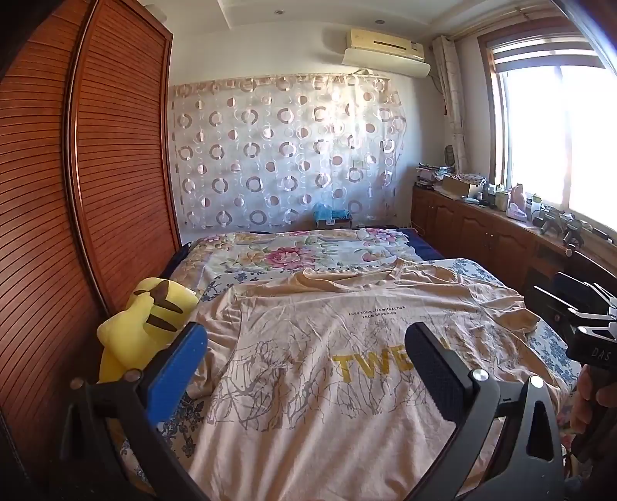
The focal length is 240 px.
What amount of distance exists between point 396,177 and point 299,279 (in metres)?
2.093

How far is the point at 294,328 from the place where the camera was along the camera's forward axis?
1.178 feet

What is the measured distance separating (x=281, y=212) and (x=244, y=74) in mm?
1397

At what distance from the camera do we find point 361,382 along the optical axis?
0.847 feet

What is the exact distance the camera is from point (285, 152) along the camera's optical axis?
196.7cm

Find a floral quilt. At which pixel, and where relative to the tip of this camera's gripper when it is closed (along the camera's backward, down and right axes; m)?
[301,251], offset (-1.202, -0.064, -0.031)

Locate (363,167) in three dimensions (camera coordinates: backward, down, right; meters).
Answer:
(-2.074, -0.833, 0.533)

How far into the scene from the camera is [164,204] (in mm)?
1095

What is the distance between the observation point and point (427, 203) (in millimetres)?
2012

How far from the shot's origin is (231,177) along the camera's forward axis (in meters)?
1.990

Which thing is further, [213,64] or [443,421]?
[213,64]

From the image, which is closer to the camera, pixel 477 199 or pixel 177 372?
pixel 177 372

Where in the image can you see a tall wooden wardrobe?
(96, 174)

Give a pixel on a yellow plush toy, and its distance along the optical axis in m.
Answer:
(150, 324), 0.467 m

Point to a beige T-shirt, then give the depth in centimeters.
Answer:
(309, 366), 28.4 centimeters

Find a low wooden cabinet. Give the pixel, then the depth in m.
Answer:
(482, 231), 1.326 m

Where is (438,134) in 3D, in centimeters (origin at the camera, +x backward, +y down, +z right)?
(-201.0, -130.5, 140.4)

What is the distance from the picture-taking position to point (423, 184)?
2.071 meters

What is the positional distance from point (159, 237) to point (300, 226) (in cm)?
139.7

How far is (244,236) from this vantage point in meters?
1.480

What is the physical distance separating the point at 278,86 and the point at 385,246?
1649 millimetres

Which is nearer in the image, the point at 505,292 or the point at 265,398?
the point at 265,398
